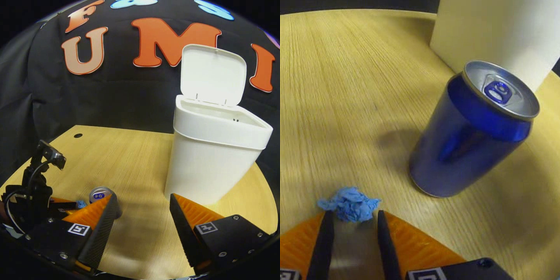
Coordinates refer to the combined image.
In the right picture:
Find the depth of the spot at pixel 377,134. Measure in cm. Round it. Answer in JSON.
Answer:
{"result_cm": 20}
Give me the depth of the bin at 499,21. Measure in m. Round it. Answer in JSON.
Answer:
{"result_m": 0.22}
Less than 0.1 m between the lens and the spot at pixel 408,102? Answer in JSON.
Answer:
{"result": false}
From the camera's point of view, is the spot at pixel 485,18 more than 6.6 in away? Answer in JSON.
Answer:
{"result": true}
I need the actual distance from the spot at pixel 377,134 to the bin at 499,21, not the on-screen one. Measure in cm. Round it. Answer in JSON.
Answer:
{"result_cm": 23}
